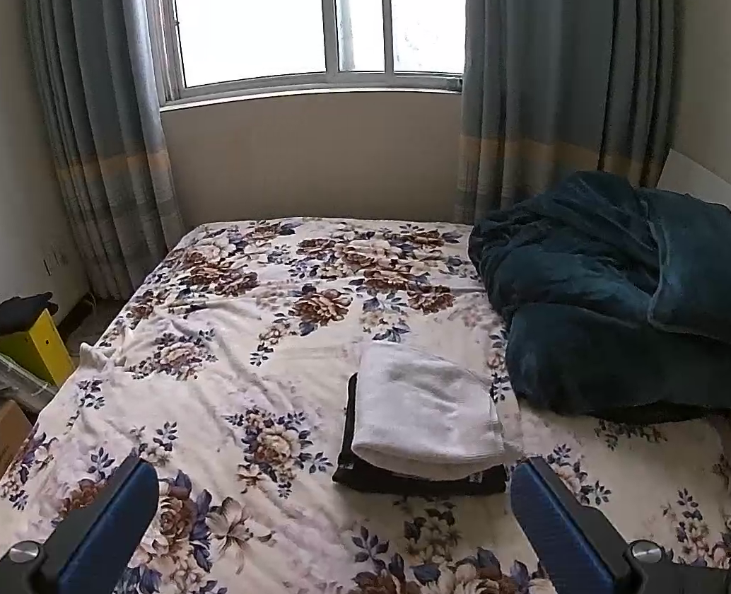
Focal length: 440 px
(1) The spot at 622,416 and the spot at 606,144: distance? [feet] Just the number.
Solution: 3.5
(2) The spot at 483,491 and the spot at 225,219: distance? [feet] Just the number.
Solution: 4.9
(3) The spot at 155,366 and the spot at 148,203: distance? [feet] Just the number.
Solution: 3.1
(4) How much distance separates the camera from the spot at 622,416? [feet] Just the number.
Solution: 2.5
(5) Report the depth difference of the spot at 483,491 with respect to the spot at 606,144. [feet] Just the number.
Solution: -2.3
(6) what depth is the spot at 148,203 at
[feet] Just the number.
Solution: 5.2
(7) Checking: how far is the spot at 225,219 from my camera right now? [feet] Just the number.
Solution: 5.7
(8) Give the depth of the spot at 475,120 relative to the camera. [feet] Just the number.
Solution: 4.6
